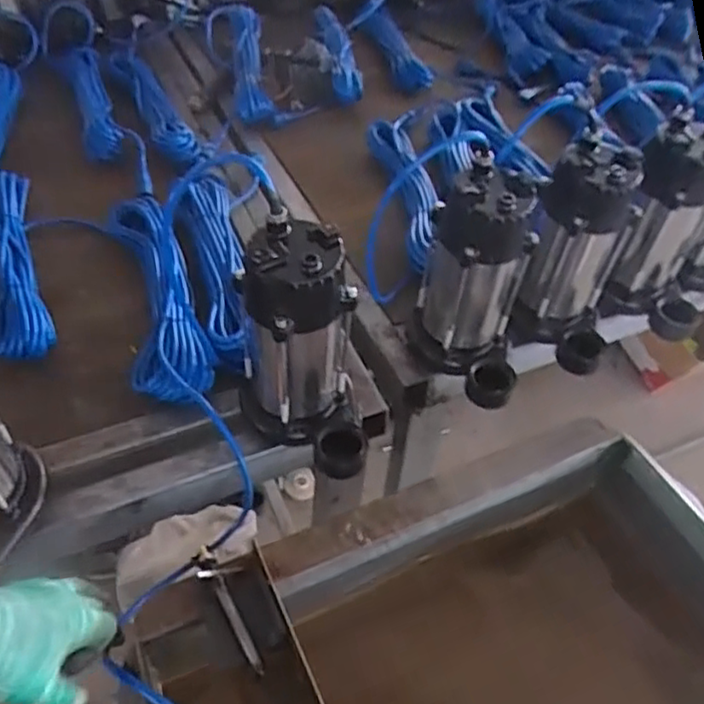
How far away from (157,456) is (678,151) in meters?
0.661

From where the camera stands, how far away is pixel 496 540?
77.7cm

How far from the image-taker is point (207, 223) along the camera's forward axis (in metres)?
0.944

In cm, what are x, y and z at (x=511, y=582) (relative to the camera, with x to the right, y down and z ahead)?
(18.5, 26.7, 76.3)

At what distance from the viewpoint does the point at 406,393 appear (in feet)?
2.607

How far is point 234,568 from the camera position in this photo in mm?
612

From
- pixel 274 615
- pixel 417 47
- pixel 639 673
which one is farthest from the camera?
pixel 417 47

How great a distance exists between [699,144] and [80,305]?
0.745 metres

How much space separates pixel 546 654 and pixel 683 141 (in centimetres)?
59.0

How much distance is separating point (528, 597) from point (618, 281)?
0.407m

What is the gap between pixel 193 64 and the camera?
124.2 centimetres

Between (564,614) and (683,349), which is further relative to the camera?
(683,349)

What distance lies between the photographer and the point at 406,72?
127.0cm

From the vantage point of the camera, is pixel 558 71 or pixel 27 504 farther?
pixel 558 71

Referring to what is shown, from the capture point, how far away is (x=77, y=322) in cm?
79.6

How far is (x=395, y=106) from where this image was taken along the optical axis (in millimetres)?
1278

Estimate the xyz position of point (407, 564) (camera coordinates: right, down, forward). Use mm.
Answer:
(60, 228, 707)

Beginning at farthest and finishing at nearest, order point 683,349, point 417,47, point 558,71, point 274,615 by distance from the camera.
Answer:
point 683,349 → point 417,47 → point 558,71 → point 274,615

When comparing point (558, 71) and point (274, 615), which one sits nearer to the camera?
point (274, 615)

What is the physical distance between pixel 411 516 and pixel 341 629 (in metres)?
0.193

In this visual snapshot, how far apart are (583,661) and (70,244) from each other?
33.93 inches

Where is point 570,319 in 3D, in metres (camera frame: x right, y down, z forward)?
(0.268, -0.040, 0.808)

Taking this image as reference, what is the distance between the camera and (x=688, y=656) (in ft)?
2.248
